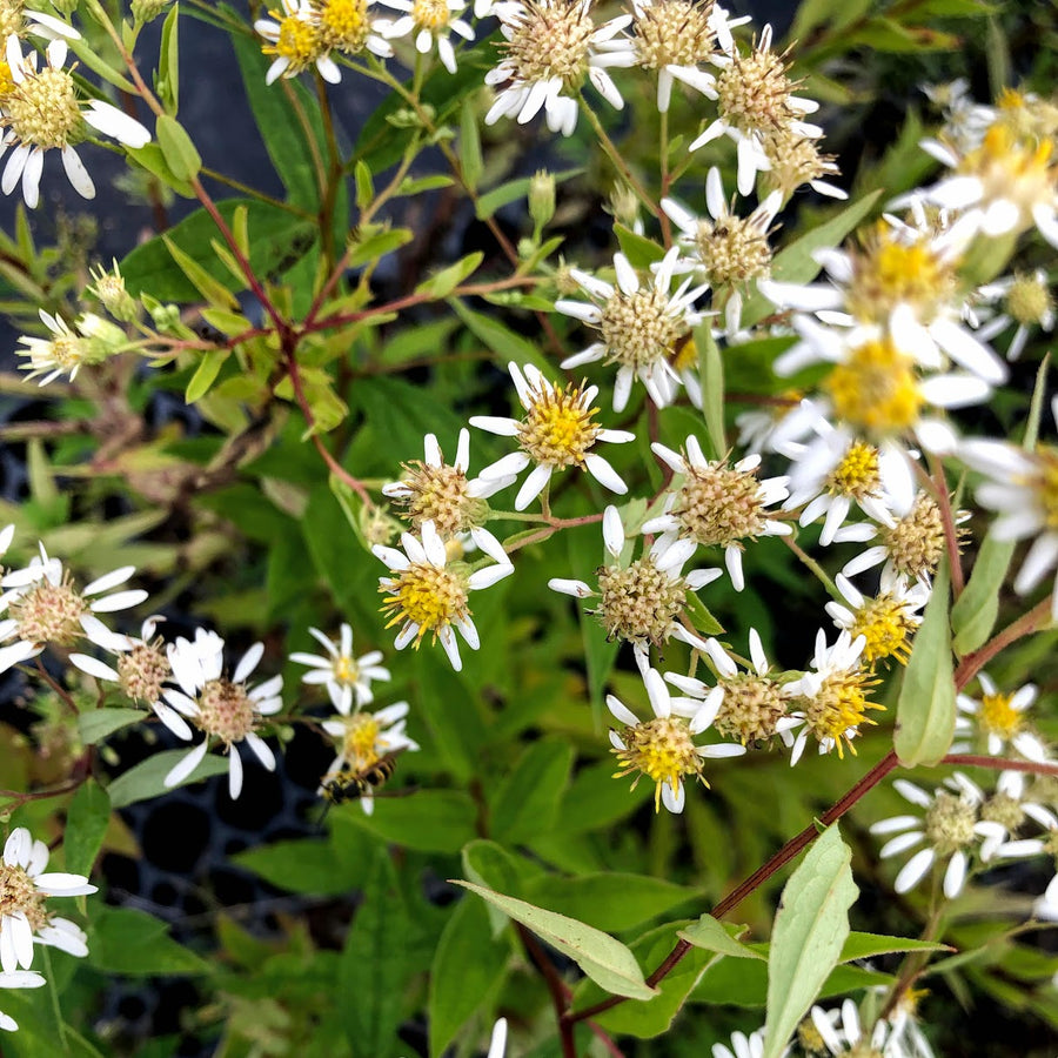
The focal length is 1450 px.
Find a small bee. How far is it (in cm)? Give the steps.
Position in the image: (359, 781)
Edges: (322, 796), (400, 752)
Span in the image = √((400 − 322)² + (796 − 752)²) = 90 px
True span ≈ 1.2 cm
Distance from the camera = focal length × true span / span in the image = 1450 × 1.2 / 90 = 19.3 cm
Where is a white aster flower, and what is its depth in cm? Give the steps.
Position in the image: (894, 298)
Edges: (764, 281), (1002, 361)
Span in the image = √((1002 − 764)² + (361 − 281)²) = 251 px
True span ≈ 2.0 cm
Distance from the camera = focal length × true span / span in the image = 1450 × 2.0 / 251 = 11.6 cm
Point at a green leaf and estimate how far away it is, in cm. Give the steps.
Position in the image: (928, 685)
Edges: (918, 763), (942, 561)
Span in the image = √((942 − 918)² + (763 − 561)²) = 203 px
True span ≈ 1.8 cm
Distance from the camera = focal length × true span / span in the image = 1450 × 1.8 / 203 = 12.9 cm
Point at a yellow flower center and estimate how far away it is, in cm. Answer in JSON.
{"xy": [898, 279], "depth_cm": 11.4}
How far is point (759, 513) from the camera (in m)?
0.163
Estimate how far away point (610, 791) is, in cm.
22.0
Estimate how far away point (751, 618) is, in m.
0.255
